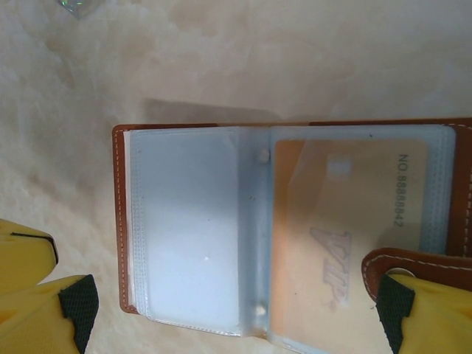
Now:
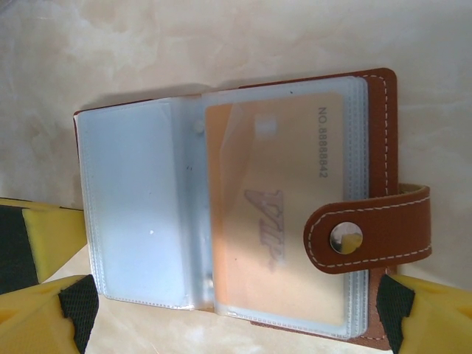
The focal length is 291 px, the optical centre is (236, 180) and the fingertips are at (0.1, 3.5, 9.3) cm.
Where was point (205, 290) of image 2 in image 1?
[257, 317]
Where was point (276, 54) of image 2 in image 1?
[389, 67]
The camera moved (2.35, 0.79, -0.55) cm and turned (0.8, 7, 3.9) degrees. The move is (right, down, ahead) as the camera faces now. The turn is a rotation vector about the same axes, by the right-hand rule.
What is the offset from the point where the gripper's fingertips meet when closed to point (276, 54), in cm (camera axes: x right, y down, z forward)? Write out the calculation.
Match in image 1: (389, 67)
Lens distortion: small
With the camera's turn undone = (389, 67) rotated by (-0.8, -7, -3.9) degrees = (338, 69)
Shift in x = 338 - 276 = 62 px
Pixels from centre = 338 - 236 = 102 px
Depth = (focal length × move right - pixels from centre × move ahead) / shift = (291 × 2.35 - 102 × (-0.55)) / 62 = (683.85 - (-56.1)) / 62 = 739.95 / 62 = 11.9 cm
Right of the camera = (x - centre x) × depth / focal length = (276 - 236) × 11.9 / 291 = 1.6 cm
Down from the camera = (y - centre y) × depth / focal length = (54 - 180) × 11.9 / 291 = -5.2 cm
Offset = (right, down, depth) - fingertips = (1.6, -5.2, 11.9) - (0.1, 3.5, 9.3) = (1.5, -8.7, 2.6) cm
Would closing now pinch that exact spot? no
